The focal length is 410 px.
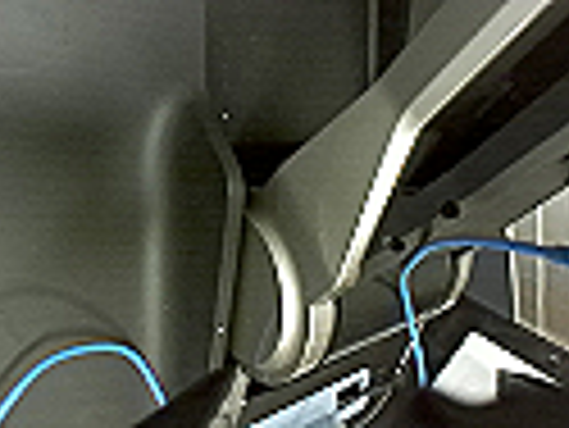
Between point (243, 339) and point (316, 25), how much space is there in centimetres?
25.0

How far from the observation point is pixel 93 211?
0.748 ft

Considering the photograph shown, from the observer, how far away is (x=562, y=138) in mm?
148

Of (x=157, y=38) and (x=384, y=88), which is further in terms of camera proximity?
(x=157, y=38)

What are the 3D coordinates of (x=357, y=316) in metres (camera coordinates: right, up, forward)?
(0.045, -0.063, 0.249)

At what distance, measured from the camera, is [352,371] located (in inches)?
16.90

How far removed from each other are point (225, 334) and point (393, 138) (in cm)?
16.2

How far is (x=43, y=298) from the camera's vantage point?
0.222 metres

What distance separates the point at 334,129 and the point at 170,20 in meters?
0.114

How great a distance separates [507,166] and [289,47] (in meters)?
0.212

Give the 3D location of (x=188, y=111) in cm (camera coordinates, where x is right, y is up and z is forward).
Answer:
(-5.6, 6.0, 24.0)

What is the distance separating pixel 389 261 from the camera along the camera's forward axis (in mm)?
203

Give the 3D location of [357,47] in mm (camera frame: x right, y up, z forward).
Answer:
(64, 147, 364)

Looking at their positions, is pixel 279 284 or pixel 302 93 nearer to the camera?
pixel 279 284

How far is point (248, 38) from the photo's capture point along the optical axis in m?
0.296

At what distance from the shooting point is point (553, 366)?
2.805ft

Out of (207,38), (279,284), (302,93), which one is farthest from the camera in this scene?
(302,93)

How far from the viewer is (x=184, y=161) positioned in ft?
0.786

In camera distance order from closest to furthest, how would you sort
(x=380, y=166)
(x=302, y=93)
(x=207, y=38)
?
1. (x=380, y=166)
2. (x=207, y=38)
3. (x=302, y=93)

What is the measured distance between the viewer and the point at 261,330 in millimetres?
245

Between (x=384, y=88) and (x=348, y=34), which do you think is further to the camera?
(x=348, y=34)

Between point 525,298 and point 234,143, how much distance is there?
191.9 centimetres

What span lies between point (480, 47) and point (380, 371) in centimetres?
39.3
